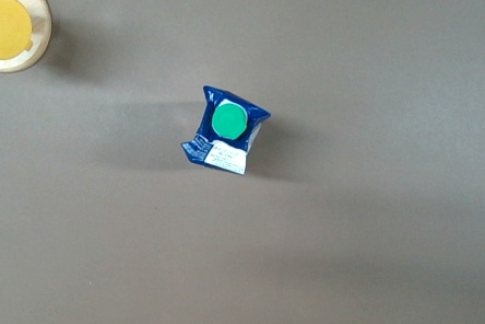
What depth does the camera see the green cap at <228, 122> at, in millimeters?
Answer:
~391 mm
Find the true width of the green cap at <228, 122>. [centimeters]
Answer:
~3.3 cm
